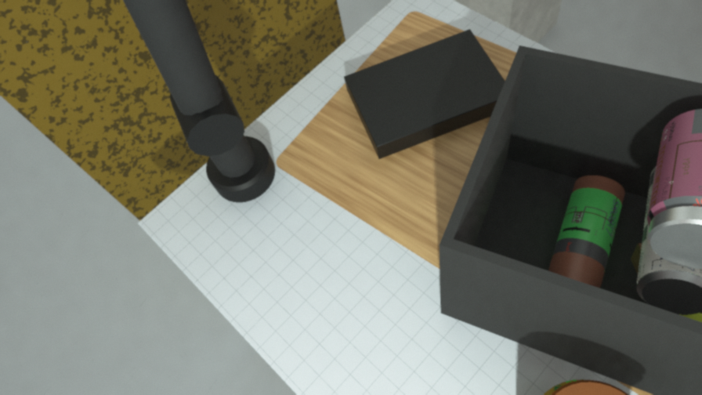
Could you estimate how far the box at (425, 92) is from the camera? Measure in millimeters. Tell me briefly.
It's about 637 millimetres away.
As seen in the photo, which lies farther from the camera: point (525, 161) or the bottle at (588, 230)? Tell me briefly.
My answer is point (525, 161).
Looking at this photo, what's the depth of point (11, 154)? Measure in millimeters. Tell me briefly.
I'd say 2019 millimetres.
